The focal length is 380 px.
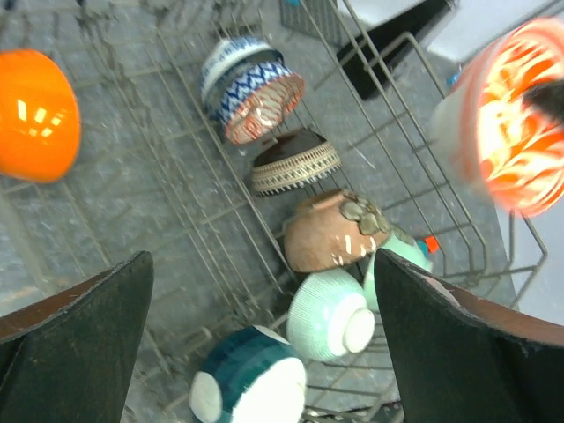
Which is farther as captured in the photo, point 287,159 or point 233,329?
point 233,329

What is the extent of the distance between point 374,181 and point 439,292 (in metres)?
0.58

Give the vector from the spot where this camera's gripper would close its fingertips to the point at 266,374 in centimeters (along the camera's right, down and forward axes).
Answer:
(-0.5, 12.0, 17.2)

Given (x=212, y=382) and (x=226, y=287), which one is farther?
(x=226, y=287)

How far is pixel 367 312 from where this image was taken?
0.42 meters

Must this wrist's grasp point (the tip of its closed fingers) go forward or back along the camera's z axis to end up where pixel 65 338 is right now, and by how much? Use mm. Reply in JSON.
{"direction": "back", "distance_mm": 67}

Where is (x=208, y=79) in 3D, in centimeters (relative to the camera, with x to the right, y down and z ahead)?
(-8.5, -15.2, 43.6)

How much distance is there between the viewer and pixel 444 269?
0.68 meters

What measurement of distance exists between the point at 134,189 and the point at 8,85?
6.97 inches

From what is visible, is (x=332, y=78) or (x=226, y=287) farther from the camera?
(x=332, y=78)

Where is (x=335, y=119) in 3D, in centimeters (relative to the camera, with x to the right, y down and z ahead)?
(9.1, -15.8, 65.9)

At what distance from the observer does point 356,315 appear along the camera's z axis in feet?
1.34

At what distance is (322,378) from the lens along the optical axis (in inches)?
19.76

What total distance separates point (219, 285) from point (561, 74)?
38.1cm

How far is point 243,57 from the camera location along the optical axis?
1.388 ft

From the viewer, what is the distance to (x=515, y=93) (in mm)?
269

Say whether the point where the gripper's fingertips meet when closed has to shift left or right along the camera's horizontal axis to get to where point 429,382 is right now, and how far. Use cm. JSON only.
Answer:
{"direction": "right", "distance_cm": 4.6}

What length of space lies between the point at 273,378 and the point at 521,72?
0.971 feet

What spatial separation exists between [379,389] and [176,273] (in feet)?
1.10

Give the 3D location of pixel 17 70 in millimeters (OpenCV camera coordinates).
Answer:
(-213, -114, 296)

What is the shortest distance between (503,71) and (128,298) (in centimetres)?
26.6

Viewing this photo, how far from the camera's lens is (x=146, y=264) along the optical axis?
138mm

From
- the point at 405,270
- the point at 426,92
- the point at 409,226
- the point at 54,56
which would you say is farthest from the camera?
the point at 426,92

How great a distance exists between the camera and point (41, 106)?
0.977 ft

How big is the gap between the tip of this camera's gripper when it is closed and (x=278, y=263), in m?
0.37

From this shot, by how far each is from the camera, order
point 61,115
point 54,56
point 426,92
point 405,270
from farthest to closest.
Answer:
point 426,92
point 54,56
point 61,115
point 405,270

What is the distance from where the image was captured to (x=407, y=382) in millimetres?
117
